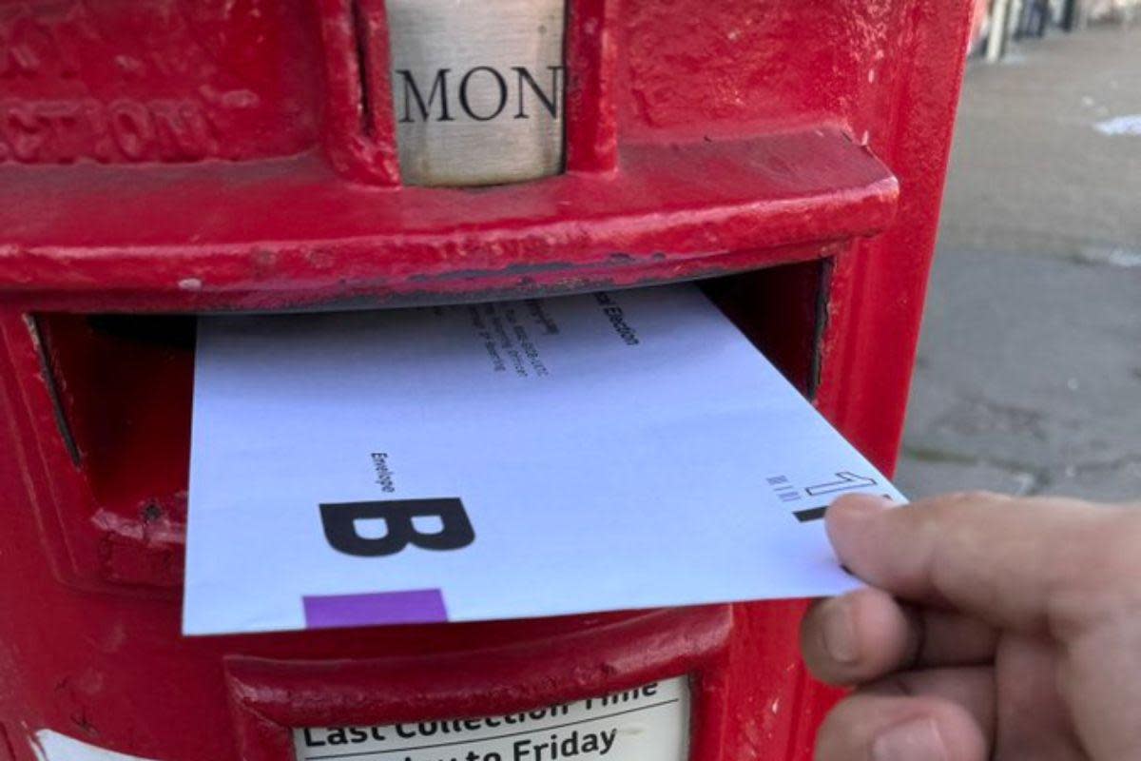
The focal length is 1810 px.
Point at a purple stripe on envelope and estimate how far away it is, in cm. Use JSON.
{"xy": [375, 608], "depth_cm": 39.0}
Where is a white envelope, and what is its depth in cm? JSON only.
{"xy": [503, 468], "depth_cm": 44.2}
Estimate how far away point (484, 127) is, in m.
0.435
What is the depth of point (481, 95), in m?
0.431
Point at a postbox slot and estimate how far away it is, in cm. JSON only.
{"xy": [153, 414], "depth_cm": 52.6}
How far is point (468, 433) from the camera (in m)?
0.456
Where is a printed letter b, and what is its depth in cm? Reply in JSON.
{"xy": [396, 526], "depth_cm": 41.8}
